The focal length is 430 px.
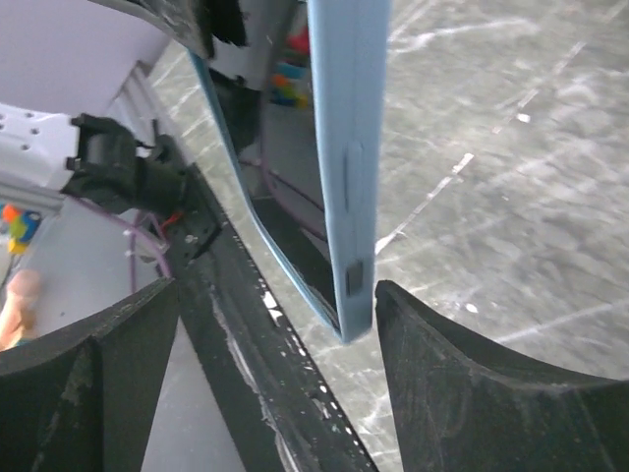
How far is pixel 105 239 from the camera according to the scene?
63.0 cm

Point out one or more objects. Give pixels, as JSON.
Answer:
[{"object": "phone", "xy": [280, 177]}]

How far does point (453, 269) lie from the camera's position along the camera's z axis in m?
0.322

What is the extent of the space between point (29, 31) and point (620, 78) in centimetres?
69.5

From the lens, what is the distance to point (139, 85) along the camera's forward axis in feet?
2.195

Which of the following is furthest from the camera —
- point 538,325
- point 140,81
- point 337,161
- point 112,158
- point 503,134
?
point 140,81

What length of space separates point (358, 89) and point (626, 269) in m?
0.268

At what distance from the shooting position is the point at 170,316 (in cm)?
13.7

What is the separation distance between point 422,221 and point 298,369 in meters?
0.169

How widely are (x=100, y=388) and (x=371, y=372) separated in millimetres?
280

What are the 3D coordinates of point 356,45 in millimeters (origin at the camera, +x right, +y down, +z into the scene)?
(6, -27, 62)

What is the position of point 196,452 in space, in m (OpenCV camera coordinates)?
(-0.122, 0.222, 0.430)

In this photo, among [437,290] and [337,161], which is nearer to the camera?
[337,161]

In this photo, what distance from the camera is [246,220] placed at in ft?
1.515

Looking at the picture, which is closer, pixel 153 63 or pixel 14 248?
pixel 153 63

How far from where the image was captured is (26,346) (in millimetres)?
82

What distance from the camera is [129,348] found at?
10.4 cm

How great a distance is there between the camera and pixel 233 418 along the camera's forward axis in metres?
0.409
